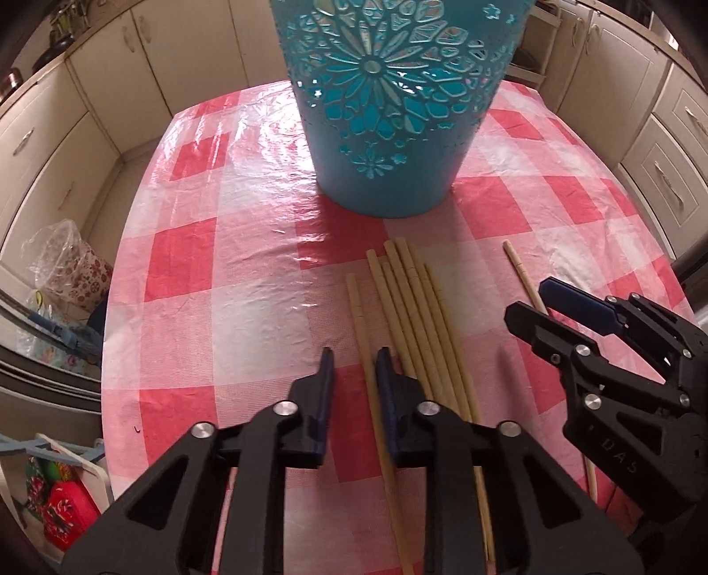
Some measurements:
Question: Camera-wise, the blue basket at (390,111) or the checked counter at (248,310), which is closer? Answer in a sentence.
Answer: Pretty sure it's the blue basket.

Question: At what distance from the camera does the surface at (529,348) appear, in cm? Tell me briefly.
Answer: Around 12.8 centimetres.

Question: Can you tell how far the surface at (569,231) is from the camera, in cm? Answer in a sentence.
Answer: The depth is 16.4 centimetres.

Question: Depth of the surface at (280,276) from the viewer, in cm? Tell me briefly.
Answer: About 14.9 centimetres from the camera.

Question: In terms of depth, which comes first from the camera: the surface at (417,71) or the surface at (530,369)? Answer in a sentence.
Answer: It looks like the surface at (417,71) is nearer.

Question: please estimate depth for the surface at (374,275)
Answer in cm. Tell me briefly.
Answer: 14.9 centimetres from the camera.

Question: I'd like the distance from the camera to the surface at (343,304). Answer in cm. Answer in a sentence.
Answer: I'd say 14.2 centimetres.

